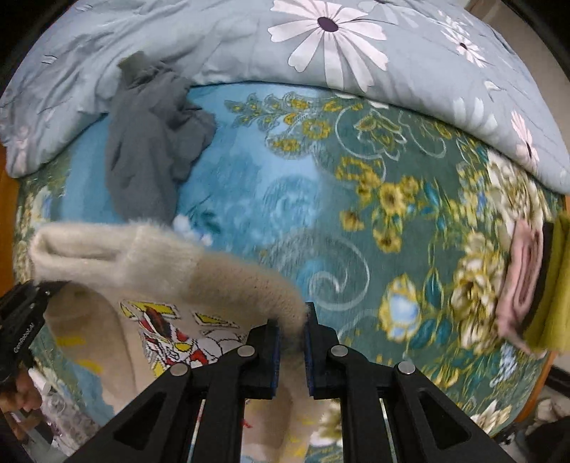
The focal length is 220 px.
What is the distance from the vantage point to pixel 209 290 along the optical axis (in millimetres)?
85

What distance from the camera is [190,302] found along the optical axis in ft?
0.302

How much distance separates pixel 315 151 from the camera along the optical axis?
0.296 metres

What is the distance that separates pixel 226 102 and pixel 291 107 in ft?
0.393

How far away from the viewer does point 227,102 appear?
1.027 ft

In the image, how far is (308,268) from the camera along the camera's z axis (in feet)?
0.952

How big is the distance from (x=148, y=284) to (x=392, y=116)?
0.397m

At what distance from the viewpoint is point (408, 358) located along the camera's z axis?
0.885 ft

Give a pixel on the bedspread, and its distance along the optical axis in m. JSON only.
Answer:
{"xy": [356, 196], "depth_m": 0.292}

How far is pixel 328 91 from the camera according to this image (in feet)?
1.005

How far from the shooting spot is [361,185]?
29.2 cm

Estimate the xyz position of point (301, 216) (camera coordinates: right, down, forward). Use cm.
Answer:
(1.8, -4.2, 29.5)

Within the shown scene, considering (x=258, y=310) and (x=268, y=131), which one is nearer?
(x=258, y=310)

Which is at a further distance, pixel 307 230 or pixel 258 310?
pixel 307 230

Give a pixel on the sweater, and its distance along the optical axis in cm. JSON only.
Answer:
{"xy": [150, 264], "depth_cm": 8.1}

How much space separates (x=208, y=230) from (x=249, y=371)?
0.849 feet

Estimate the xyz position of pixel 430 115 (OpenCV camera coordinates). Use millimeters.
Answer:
(261, -245, 285)

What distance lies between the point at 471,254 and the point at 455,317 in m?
0.110
